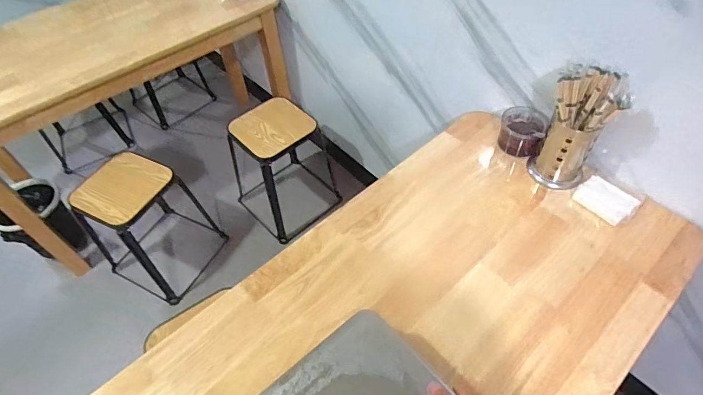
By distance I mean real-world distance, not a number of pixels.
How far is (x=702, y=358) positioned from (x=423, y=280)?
0.852m

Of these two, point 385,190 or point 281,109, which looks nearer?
point 385,190

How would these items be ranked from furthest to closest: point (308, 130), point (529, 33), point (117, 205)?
1. point (308, 130)
2. point (117, 205)
3. point (529, 33)

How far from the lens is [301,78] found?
1946 millimetres

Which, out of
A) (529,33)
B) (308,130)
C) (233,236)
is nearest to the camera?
(529,33)

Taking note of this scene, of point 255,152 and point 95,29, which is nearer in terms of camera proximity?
point 255,152

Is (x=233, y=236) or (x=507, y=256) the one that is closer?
(x=507, y=256)

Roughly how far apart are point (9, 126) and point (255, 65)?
53.68 inches

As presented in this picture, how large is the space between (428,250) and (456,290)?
105 millimetres

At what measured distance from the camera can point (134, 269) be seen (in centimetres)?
178.1

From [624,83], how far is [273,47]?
1.340 meters

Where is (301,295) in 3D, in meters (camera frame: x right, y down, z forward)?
(-0.097, 0.191, 0.825)

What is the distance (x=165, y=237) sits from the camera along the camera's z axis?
190.6 cm

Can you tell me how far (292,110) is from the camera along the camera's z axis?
5.405 feet

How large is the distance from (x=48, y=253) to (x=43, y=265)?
10.4cm

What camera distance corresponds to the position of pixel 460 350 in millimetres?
740

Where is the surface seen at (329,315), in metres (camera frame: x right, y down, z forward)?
(-0.041, 0.222, 0.800)

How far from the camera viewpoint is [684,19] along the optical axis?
731 mm

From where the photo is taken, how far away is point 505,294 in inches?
31.64

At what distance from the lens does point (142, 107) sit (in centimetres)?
257.1

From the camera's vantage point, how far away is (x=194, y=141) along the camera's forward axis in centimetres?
247.6

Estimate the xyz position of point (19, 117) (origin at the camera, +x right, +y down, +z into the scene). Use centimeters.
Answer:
(-98.5, -23.7, 125.8)

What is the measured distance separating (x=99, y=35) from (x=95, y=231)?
0.790 meters
